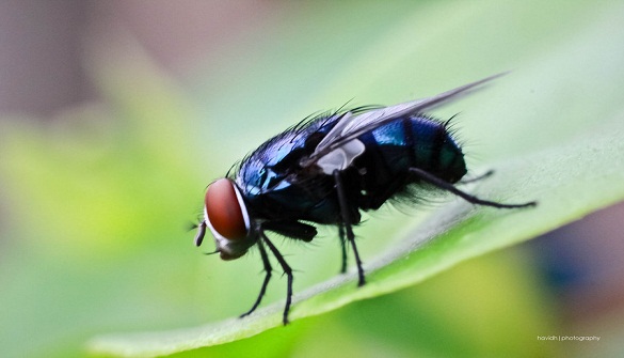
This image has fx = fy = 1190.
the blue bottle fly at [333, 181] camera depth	4 cm
